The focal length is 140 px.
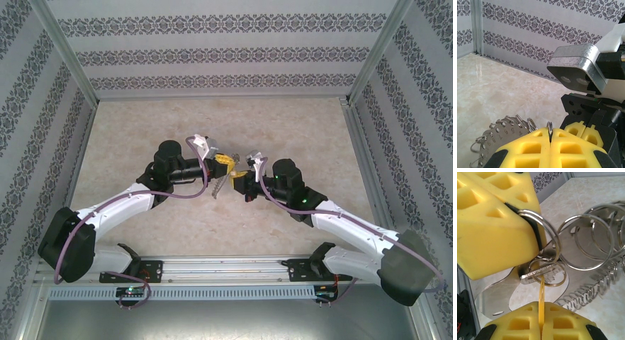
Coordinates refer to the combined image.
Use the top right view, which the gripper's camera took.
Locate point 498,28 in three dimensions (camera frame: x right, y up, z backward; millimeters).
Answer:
(-218, 282, -716)

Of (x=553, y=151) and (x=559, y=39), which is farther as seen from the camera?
(x=559, y=39)

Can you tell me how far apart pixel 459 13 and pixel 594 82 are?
28.96 inches

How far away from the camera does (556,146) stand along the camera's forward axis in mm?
68

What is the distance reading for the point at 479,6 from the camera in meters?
0.684

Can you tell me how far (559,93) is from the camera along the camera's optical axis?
1.909 ft

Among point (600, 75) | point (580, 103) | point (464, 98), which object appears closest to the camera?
point (600, 75)

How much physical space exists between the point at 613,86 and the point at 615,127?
35 mm

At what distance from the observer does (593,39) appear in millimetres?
593

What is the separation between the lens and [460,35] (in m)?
0.671

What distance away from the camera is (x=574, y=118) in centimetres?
13.8

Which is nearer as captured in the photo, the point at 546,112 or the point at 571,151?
the point at 571,151

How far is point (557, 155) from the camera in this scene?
6.0 cm

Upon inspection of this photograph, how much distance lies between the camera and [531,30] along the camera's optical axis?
0.664 m

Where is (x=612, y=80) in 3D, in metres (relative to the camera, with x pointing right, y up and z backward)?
(0.063, 0.003, -0.116)

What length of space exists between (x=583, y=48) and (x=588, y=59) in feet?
0.040

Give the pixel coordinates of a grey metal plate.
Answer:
[492, 148]

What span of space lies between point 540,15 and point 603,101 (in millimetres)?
588
